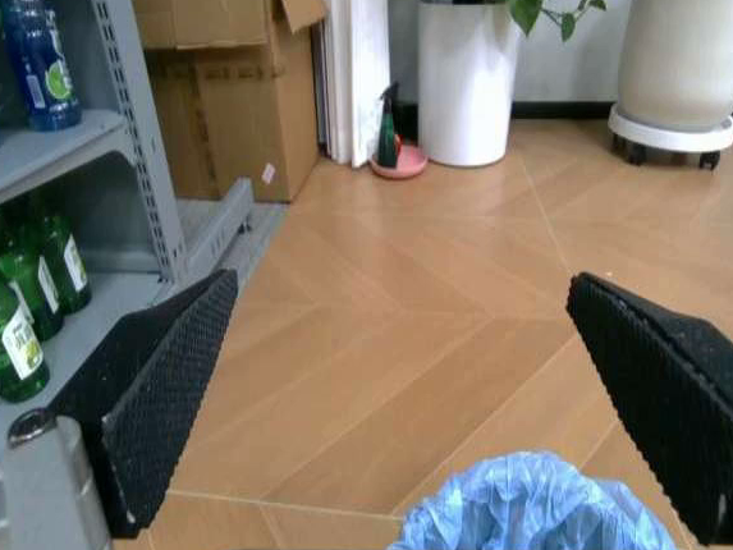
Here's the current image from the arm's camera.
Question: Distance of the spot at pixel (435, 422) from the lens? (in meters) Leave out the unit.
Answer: 0.71

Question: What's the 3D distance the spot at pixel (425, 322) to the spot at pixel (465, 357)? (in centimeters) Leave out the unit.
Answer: 11

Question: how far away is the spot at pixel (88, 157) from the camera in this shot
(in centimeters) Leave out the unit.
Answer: 65

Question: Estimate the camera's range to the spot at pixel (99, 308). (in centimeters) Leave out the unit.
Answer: 79

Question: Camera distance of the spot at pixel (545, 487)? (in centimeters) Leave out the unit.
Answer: 32

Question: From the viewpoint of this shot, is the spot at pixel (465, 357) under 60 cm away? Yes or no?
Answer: no

